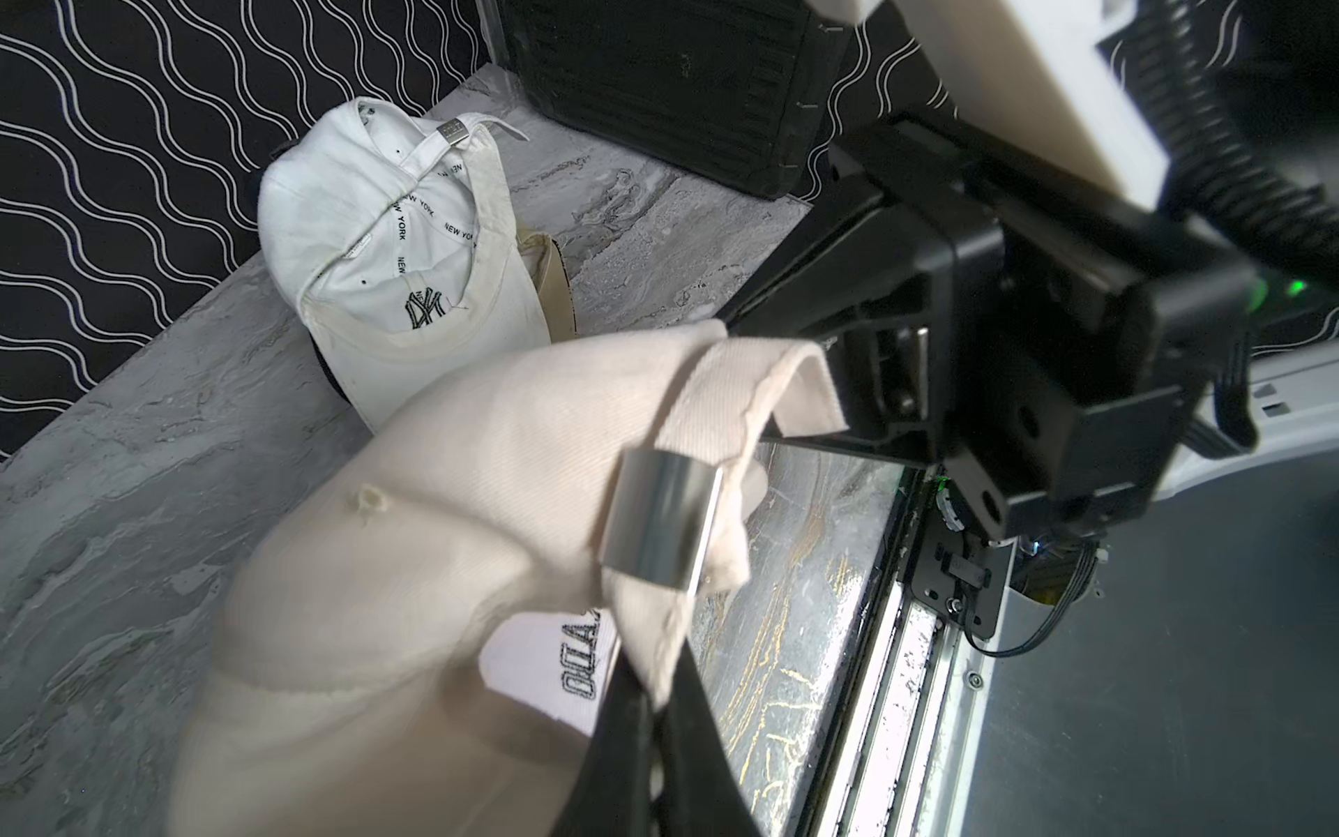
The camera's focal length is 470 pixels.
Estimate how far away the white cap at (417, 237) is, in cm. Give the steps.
Real size ~ 18.3 cm
Edge pixels: (288, 303), (507, 192)
Apparent size = sqrt((507 - 288)**2 + (303 - 192)**2) = 246 px
Distance from the camera = focal length * real size / apparent size = 470 * 18.3 / 246 = 35.0 cm
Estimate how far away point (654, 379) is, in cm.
10.4
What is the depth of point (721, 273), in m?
0.529
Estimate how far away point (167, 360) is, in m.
0.455
